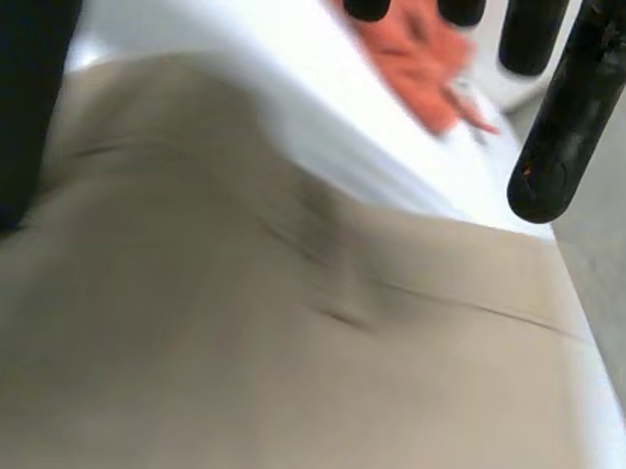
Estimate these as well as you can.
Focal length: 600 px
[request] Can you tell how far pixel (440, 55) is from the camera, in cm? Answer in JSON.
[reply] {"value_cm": 60.0}
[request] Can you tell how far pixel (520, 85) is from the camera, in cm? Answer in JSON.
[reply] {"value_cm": 83.0}
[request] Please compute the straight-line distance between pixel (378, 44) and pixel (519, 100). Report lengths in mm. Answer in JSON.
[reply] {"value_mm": 416}
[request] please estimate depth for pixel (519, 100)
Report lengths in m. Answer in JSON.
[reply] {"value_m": 0.852}
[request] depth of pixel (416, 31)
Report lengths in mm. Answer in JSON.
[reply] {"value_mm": 555}
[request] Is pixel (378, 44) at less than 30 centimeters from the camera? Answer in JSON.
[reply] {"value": false}
